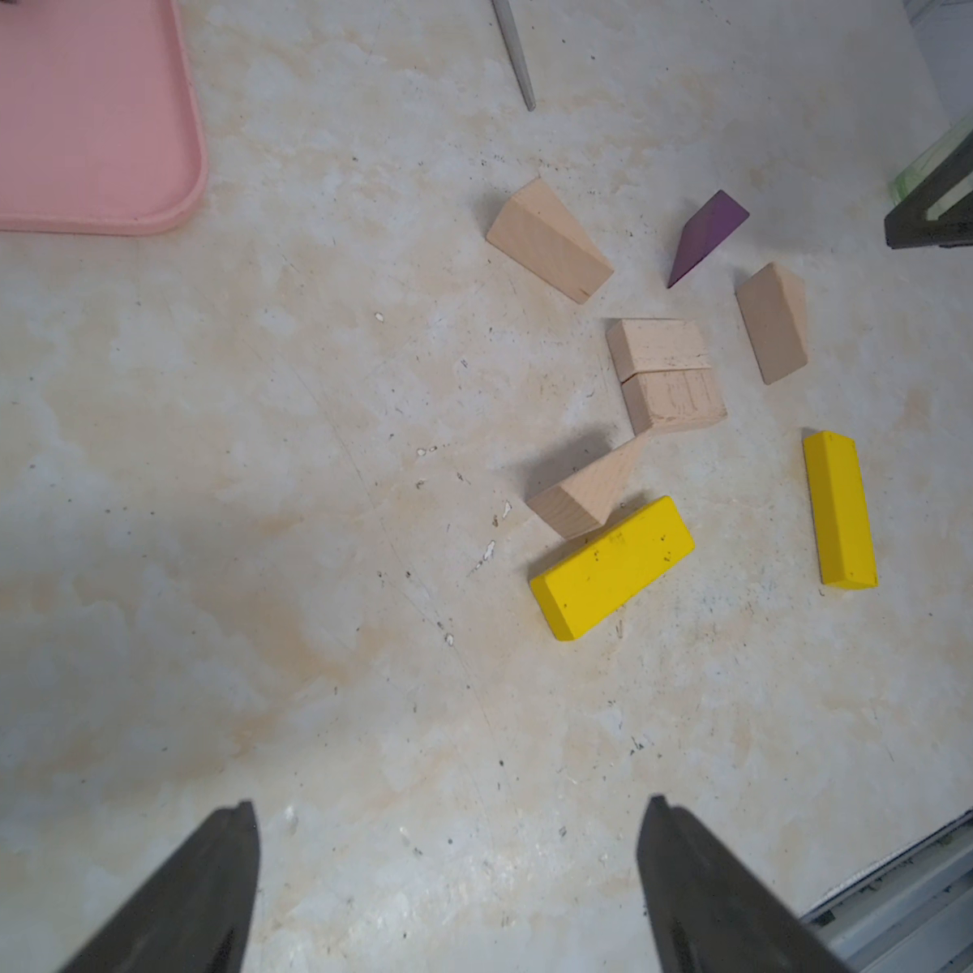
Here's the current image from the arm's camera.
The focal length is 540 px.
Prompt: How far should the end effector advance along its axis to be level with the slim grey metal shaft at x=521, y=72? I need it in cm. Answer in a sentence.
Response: The along-axis distance from the fingertips to the slim grey metal shaft at x=521, y=72 works out to 33.6 cm.

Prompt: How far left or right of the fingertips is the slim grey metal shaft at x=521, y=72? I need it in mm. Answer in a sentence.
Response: The lateral move that lines the hand up with the slim grey metal shaft at x=521, y=72 is 58 mm to the right.

